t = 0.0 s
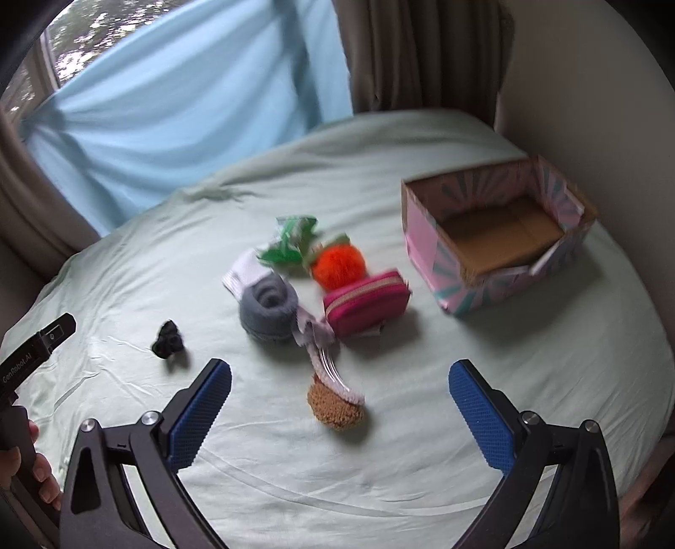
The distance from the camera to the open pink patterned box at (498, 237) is 349 mm.
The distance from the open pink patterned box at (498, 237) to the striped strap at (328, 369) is 323 mm.
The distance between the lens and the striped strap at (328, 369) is 280 mm.
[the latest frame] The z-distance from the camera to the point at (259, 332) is 292 mm.
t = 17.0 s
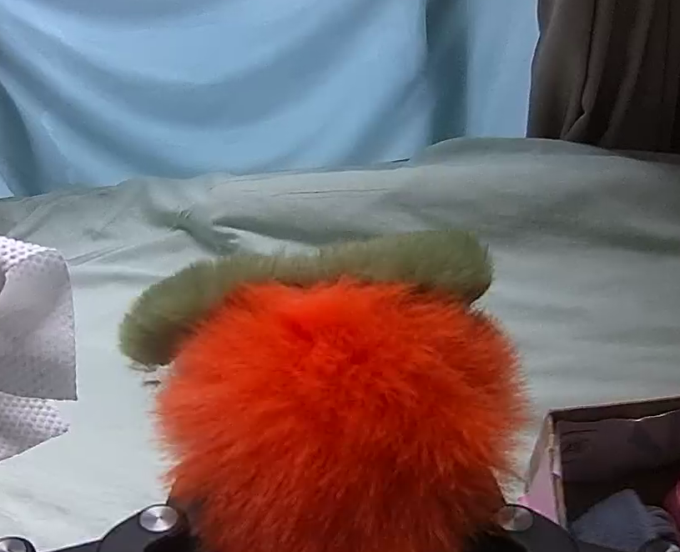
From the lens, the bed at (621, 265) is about 471 mm away.
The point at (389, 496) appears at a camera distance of 71 mm.
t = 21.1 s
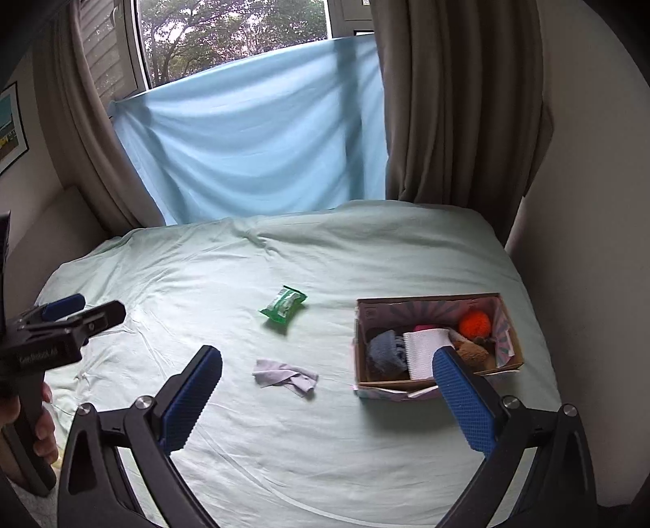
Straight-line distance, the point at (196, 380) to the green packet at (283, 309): 451 mm.
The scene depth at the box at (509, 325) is 362 mm.
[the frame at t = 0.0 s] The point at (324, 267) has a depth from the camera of 322 mm.
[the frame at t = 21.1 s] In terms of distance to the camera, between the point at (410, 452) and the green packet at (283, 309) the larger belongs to the green packet at (283, 309).
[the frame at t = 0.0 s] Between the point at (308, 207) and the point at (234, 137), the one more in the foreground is the point at (308, 207).
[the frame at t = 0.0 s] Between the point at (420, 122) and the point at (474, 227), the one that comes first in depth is the point at (474, 227).
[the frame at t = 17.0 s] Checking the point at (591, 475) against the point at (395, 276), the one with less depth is the point at (395, 276).
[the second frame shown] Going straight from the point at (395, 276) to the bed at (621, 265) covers 470 mm.
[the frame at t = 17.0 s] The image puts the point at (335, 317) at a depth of 84 mm.
